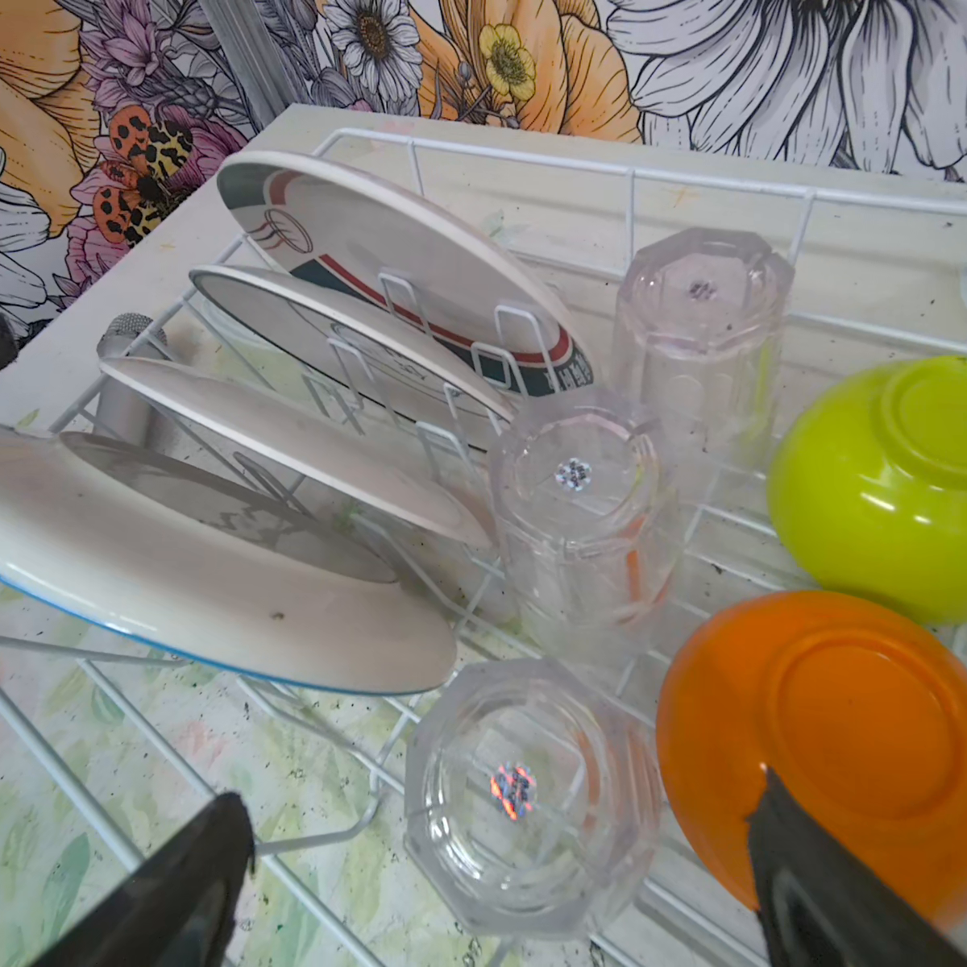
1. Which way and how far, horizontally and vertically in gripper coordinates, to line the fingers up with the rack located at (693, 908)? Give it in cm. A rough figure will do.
8 cm right; 14 cm down
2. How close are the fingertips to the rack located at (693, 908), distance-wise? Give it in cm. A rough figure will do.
17 cm
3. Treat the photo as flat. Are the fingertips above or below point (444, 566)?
below
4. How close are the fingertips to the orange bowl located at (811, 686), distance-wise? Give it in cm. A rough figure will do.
13 cm
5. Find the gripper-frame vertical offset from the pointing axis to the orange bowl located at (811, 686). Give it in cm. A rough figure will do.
4 cm down
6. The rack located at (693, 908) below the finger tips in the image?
yes
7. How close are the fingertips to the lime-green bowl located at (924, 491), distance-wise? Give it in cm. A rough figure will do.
20 cm
